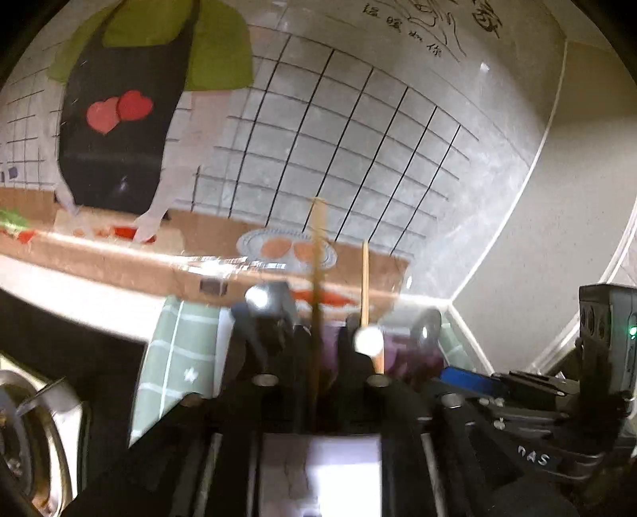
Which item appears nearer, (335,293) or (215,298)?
(215,298)

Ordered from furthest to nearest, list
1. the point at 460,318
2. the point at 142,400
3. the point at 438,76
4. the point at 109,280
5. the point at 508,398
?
1. the point at 460,318
2. the point at 109,280
3. the point at 438,76
4. the point at 142,400
5. the point at 508,398

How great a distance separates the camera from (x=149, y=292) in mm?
251

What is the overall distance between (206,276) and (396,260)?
0.791 ft

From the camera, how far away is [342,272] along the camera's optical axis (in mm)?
311

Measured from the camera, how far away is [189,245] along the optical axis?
245 millimetres

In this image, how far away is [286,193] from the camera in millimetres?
236

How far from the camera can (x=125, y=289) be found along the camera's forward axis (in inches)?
9.40

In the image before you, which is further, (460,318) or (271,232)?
(460,318)

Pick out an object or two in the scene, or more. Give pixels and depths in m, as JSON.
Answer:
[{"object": "purple holder", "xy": [414, 353], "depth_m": 0.201}]

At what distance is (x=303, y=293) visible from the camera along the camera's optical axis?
0.305 m

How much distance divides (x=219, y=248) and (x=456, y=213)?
0.995ft

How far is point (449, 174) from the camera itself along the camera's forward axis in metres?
0.252

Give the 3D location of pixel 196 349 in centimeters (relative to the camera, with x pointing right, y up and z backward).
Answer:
(-13.1, -8.6, -22.8)

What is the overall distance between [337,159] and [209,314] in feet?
0.740

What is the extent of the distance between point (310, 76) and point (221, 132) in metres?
0.094

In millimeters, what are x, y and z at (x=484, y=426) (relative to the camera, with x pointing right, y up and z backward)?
(50, -48, -50)

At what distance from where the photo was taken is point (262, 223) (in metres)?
0.250
